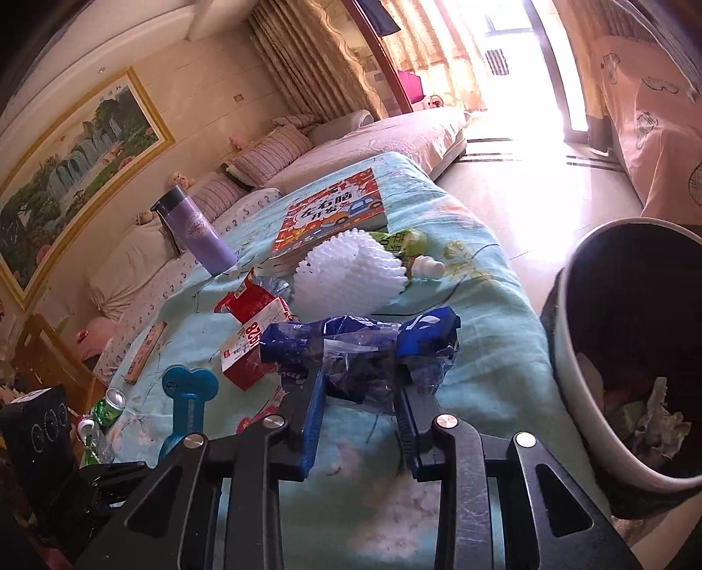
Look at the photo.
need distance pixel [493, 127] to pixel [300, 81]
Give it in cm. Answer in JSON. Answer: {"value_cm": 188}
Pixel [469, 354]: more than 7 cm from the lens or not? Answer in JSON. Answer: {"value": true}
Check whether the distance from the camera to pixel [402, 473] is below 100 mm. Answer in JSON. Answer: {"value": false}
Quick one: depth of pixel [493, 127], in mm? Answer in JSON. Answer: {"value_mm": 1867}
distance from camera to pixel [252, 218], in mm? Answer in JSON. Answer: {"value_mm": 651}
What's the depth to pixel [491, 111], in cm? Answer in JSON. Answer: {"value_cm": 225}
